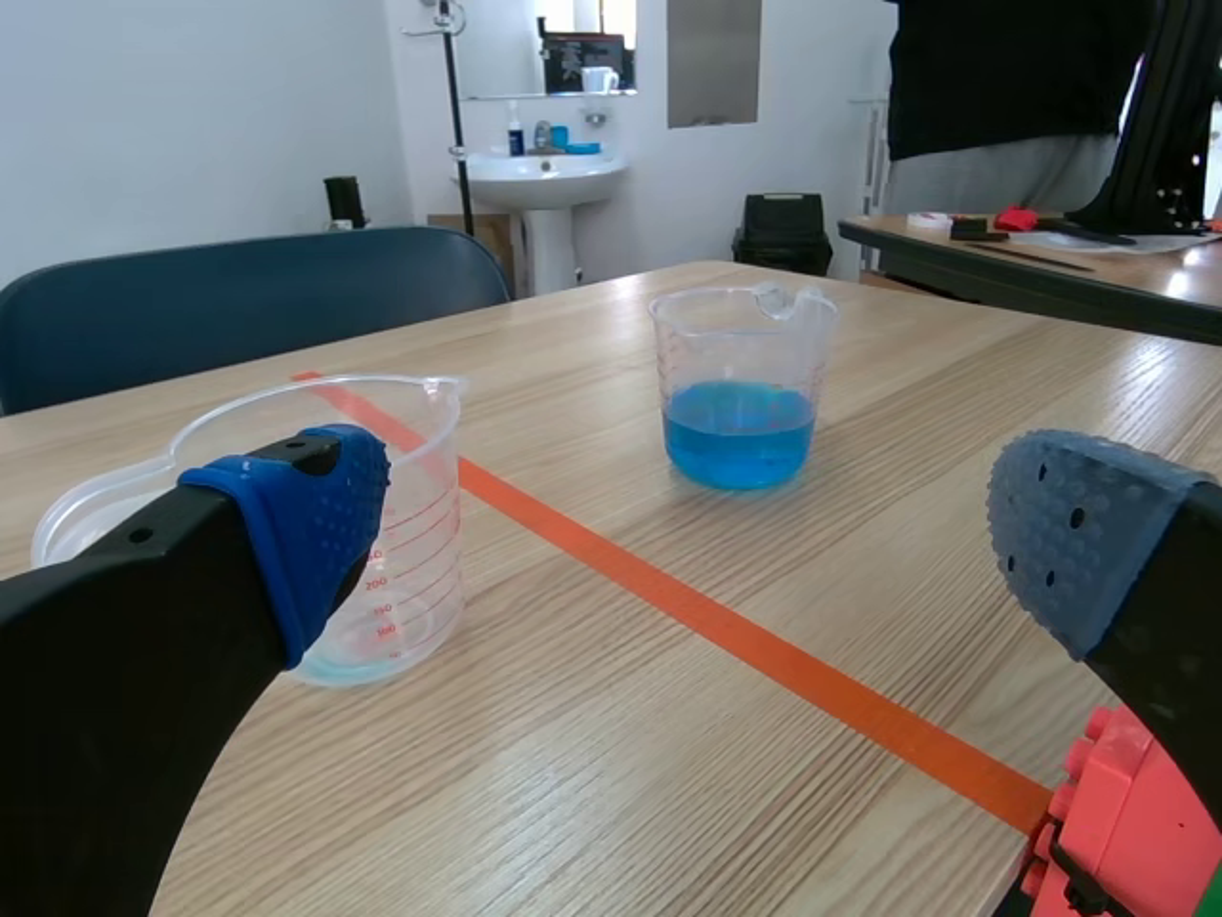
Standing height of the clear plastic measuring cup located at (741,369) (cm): 8.6
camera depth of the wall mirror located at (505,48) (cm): 258.8
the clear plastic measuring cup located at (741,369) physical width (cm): 7.6
